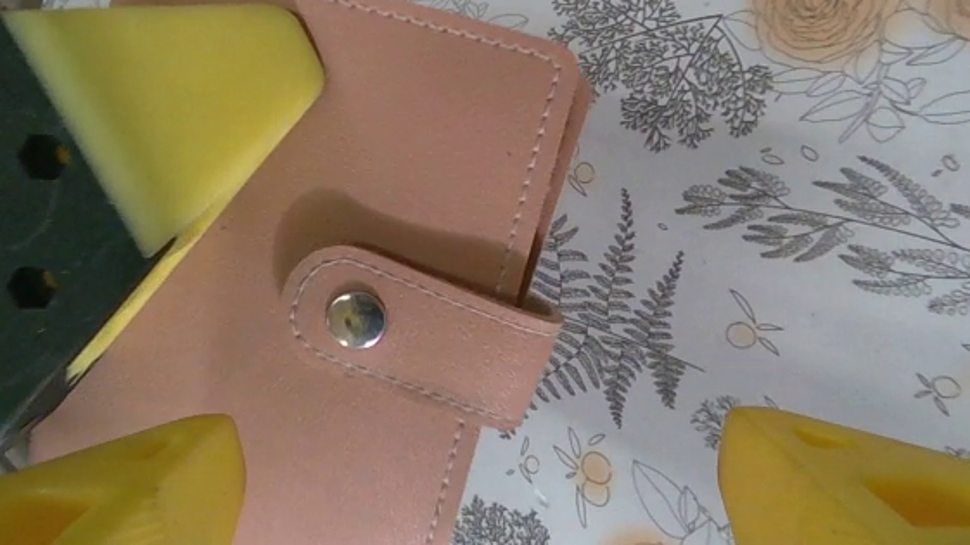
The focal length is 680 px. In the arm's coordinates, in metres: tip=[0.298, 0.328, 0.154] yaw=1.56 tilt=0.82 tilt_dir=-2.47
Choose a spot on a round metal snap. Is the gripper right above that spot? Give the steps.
Round metal snap: pixel (357, 319)
Going straight down, the gripper lands at: (730, 362)
Error right in the image ≈ -0.024 m
Error up in the image ≈ 0.018 m
Image right, in the arm's axes = (cos(yaw), sin(yaw)) = (cos(1.56), sin(1.56)) = (0.011, 1.000)
Image up, in the arm's axes = (-sin(yaw), cos(yaw)) = (-1.000, 0.011)
Move = error right * image right + error up * image up = -0.024 * (0.011, 1.000) + 0.018 * (-1.000, 0.011) = (-0.018, -0.024) m
Goal = tip + move = (0.298, 0.328) + (-0.018, -0.024) = (0.280, 0.304) m
Distance to move = sqrt((-0.018)^2 + (-0.024)^2) = 0.030 m
Lined up (within 0.02 m)? 0.030 >= 0.02, so no
